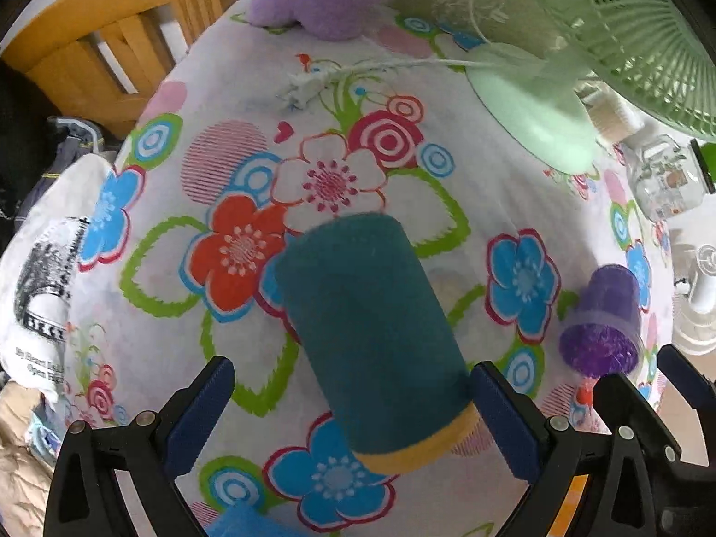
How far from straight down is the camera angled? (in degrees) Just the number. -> 13
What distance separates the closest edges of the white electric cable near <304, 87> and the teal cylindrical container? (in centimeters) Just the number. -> 10.9
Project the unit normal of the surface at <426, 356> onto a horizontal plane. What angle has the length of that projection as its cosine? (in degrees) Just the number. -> 73
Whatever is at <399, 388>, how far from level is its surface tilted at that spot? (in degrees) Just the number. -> 12
